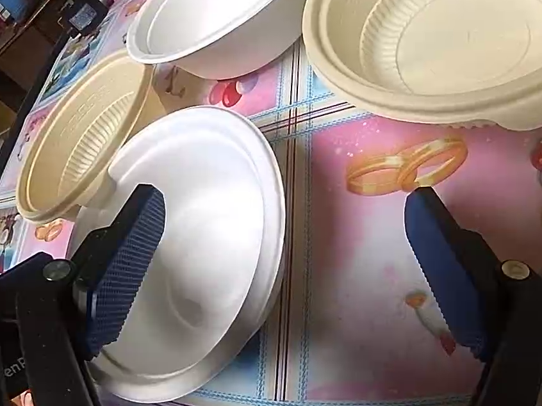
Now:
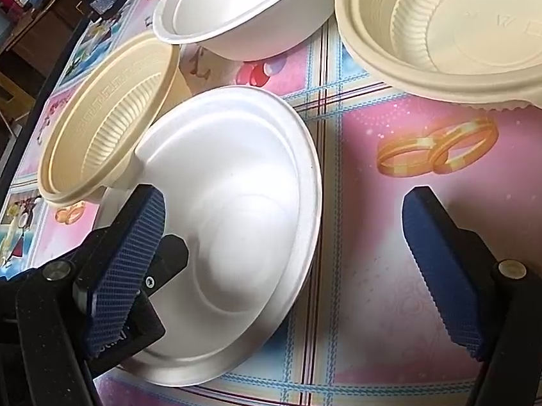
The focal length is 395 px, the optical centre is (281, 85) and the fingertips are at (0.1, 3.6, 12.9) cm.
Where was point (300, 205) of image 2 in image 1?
[265, 225]
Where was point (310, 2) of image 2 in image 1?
[281, 20]
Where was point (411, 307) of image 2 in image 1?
[382, 324]
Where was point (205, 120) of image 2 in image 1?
[173, 141]
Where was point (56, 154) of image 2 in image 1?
[34, 172]
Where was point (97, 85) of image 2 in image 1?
[73, 103]
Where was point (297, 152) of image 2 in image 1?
[262, 173]
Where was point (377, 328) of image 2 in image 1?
[348, 346]
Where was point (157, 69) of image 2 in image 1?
[131, 88]
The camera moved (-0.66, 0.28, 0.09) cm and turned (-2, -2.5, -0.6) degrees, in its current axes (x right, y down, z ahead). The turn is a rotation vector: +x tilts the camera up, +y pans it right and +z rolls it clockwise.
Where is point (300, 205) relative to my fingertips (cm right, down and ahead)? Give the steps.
Match in image 1: (265, 225)
Lens distortion: too large to triangulate
Depth ≈ 12.4 cm
Right of the camera = (x - centre x) · depth / focal length = (300 - 281) · 12.4 / 395 = 0.6 cm
Down from the camera = (y - centre y) · depth / focal length = (205 - 85) · 12.4 / 395 = 3.8 cm
From the fingertips = (right, down, depth) - fingertips = (0.6, 3.8, 12.4) - (0.1, 3.6, 12.9) = (0.5, 0.2, -0.5) cm
Between the fingers? yes
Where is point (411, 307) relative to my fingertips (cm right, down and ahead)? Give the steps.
Match in image 1: (382, 324)
Lens distortion: too large to triangulate
Depth ≈ 12.3 cm
Right of the camera ≈ 4.8 cm
Down from the camera ≈ 8.1 cm
From the fingertips = (right, down, depth) - fingertips = (4.8, 8.1, 12.3) - (0.1, 3.6, 12.9) = (4.7, 4.5, -0.6) cm
Between the fingers? no
